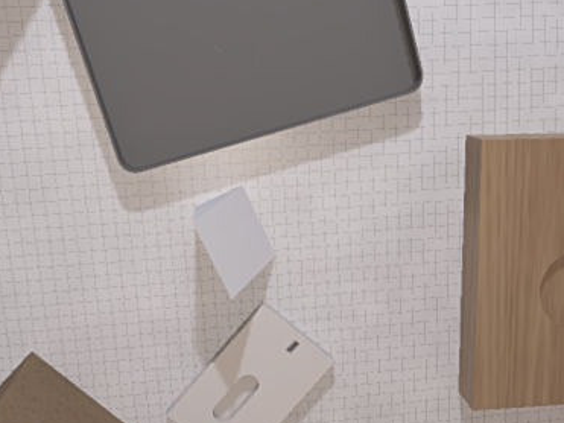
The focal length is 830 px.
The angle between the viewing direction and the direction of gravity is 11 degrees.
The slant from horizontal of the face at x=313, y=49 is 0 degrees.
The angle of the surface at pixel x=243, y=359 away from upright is 90 degrees.
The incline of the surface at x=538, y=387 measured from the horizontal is 0 degrees.
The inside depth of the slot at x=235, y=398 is 0.3in.
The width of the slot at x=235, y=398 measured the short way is 0.6in.
